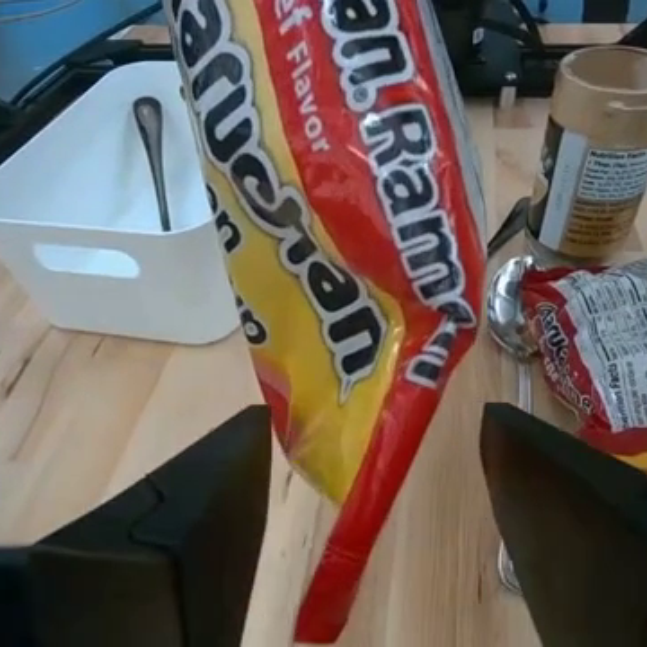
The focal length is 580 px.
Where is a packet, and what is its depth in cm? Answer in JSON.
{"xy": [342, 178], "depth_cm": 8.6}
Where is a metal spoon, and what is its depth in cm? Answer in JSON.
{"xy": [146, 106], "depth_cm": 41.5}
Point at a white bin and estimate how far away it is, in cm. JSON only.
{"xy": [126, 279], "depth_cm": 29.0}
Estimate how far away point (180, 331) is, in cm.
31.6
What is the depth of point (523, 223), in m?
0.382
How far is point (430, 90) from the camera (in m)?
0.086
